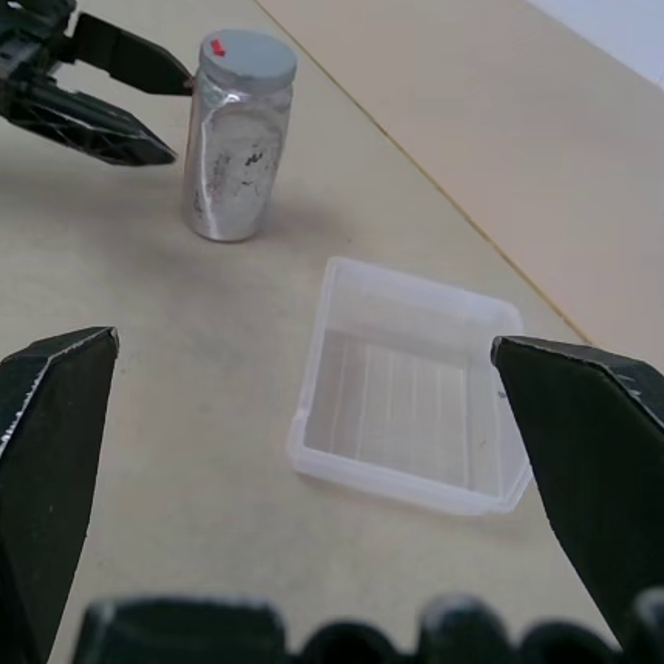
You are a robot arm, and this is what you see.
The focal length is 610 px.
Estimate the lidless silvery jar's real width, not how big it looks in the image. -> 0.049 m.
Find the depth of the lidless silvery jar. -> 0.296 m.
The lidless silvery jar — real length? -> 0.115 m.
